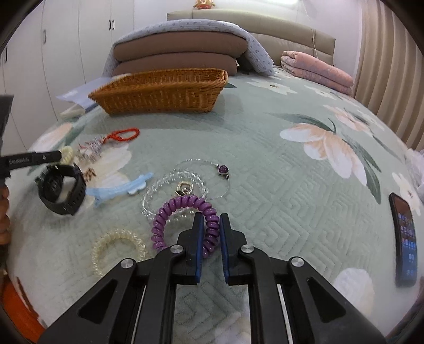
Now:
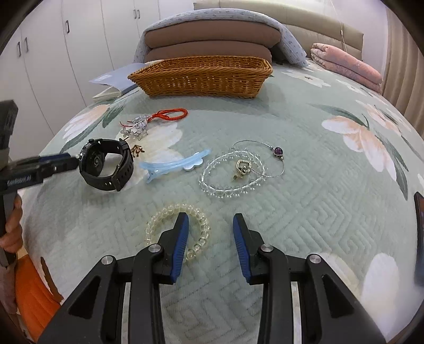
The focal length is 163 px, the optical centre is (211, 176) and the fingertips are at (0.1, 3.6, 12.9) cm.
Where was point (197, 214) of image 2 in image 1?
[135, 240]
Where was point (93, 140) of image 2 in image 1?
[51, 166]
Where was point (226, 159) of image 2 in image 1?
[169, 182]
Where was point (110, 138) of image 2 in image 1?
[66, 162]
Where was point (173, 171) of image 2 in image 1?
[119, 196]
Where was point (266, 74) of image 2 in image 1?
[219, 87]
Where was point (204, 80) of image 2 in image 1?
[158, 97]
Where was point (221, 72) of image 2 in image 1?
[173, 88]
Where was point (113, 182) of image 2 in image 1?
[67, 208]
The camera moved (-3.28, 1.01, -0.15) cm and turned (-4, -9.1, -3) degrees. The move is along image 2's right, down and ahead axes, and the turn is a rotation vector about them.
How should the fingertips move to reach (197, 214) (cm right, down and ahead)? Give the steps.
Match in image 1: (135, 240)
Lens distortion: too large to triangulate
Depth ≈ 12.9 cm
Right of the camera = (x - centre x) × depth / focal length = (197 - 211) × 12.9 / 163 = -1.1 cm
Down from the camera = (y - centre y) × depth / focal length = (214 - 176) × 12.9 / 163 = 3.0 cm
Offset = (right, down, depth) - fingertips = (-1.1, 3.0, 12.9) - (0.1, 3.6, 12.9) = (-1.2, -0.6, 0.0) cm
Between the fingers? yes
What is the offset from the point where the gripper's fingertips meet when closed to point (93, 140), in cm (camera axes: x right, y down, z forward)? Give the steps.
Match in image 1: (51, 166)
Lens distortion: significant, but it mostly cancels in the depth
Without the rotation = (51, 166) rotated by (4, 9.1, 3) degrees = (95, 150)
Shift in y = 150 - 140 = 10 px
Pixels from centre = 150 - 176 = -26 px
Depth = (focal length × move down - pixels from centre × move ahead) / shift = (163 × 1.01 - (-26) × (-0.15)) / 10 = (164.63 - 3.9) / 10 = 160.73 / 10 = 16.1 cm
Right of the camera ≈ -14.6 cm
Down from the camera ≈ -4.5 cm
Offset = (right, down, depth) - fingertips = (-14.6, -4.5, 16.1) - (0.1, 3.6, 12.9) = (-14.7, -8.1, 3.2) cm
Between the fingers? no
